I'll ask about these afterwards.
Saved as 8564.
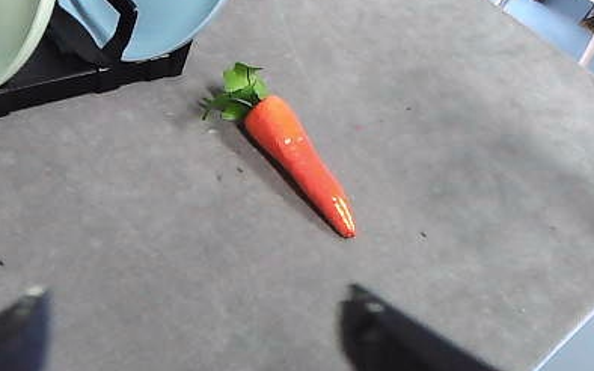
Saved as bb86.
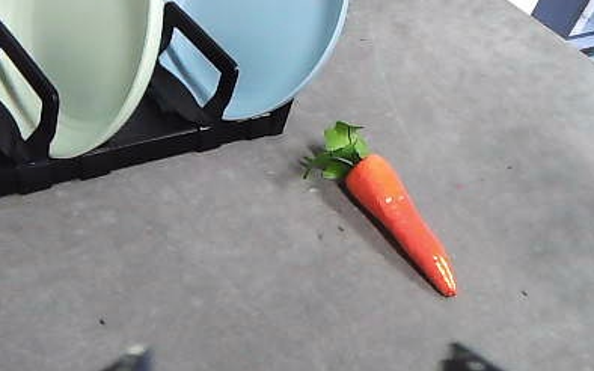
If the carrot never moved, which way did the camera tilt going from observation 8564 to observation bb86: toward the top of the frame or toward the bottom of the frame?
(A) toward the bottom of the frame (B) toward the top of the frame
B

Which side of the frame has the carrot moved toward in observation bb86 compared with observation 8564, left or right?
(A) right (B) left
A

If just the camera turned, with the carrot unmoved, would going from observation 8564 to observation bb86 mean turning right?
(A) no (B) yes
A

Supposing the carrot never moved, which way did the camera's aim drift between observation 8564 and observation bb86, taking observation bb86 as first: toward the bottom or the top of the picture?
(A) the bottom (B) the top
A

